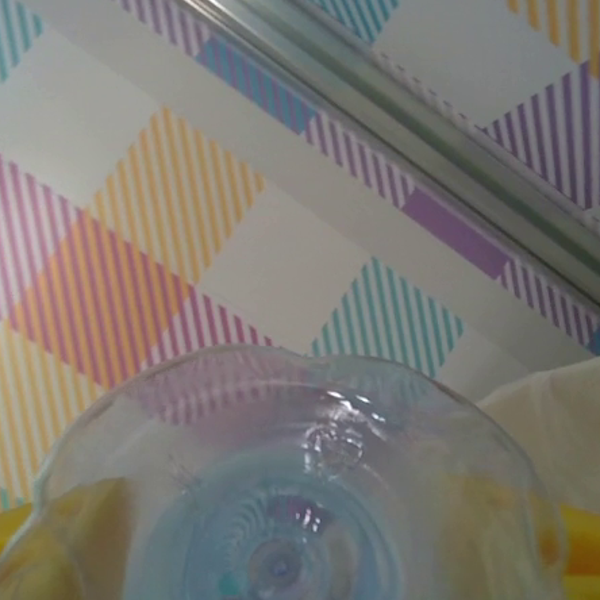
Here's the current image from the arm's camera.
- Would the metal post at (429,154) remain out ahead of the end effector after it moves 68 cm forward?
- nope
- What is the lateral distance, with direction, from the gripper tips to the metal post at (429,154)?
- About 10.0 cm right.
